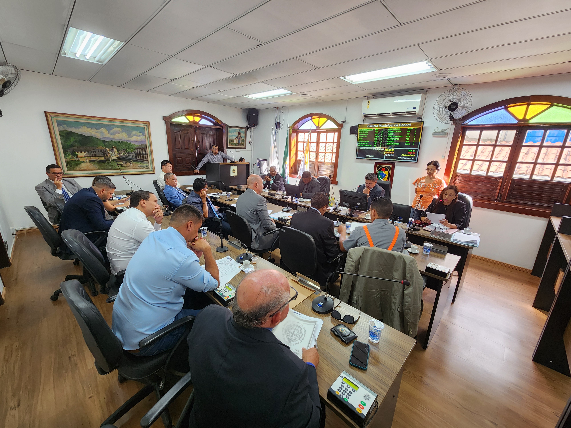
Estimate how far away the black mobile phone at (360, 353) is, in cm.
109.5
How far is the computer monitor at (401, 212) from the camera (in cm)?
308.2
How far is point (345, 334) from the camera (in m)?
1.22
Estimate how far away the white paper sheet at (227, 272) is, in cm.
184.8
